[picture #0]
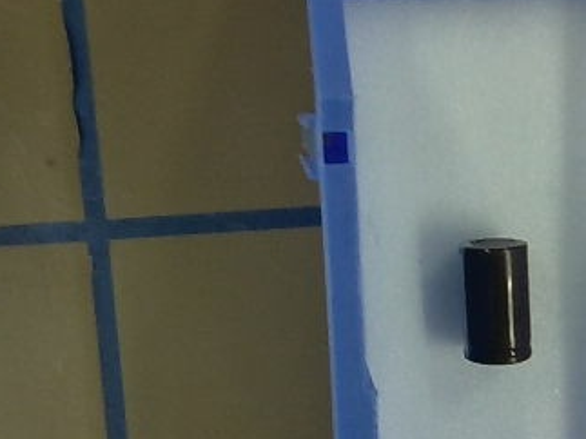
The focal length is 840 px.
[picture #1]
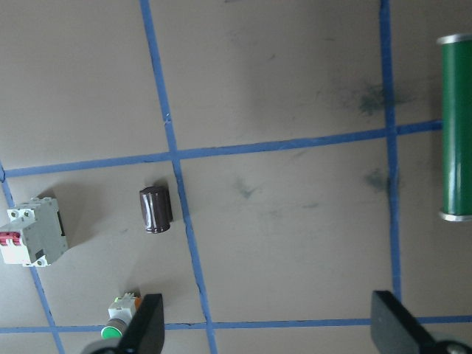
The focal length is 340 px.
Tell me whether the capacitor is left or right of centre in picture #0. Right
